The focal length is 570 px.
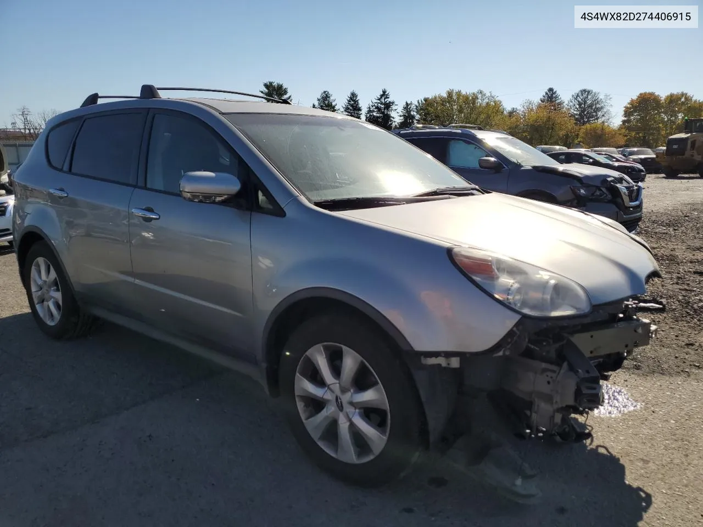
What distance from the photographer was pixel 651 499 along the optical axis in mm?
2572

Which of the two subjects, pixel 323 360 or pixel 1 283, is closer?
pixel 323 360

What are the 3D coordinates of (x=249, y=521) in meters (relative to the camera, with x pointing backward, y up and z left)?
(-2.44, -1.11, 0.44)

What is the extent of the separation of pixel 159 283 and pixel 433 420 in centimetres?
193

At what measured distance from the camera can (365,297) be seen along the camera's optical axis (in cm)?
243

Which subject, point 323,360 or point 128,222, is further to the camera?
point 128,222

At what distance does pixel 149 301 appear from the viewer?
3602 millimetres

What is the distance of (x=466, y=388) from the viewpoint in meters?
2.40

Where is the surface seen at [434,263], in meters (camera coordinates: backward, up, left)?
(-2.35, 0.00, -0.34)

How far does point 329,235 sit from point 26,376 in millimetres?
2720

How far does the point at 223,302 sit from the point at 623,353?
80.5 inches

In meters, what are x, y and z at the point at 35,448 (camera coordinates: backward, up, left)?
(-3.04, -0.99, 1.69)

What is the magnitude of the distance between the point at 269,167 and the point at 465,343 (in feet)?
4.62

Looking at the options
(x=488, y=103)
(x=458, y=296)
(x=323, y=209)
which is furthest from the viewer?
(x=488, y=103)

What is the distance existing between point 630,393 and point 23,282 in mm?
4911

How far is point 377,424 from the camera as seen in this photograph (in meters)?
2.63

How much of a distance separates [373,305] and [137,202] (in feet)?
6.37

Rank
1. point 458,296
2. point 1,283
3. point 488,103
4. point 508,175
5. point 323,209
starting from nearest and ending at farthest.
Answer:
point 458,296 < point 323,209 < point 1,283 < point 508,175 < point 488,103

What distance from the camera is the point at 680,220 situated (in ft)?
37.4

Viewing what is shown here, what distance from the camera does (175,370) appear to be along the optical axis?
4090mm

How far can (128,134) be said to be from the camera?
3.92 meters

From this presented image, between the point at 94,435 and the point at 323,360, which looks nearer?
the point at 323,360

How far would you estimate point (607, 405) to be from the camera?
3.47m
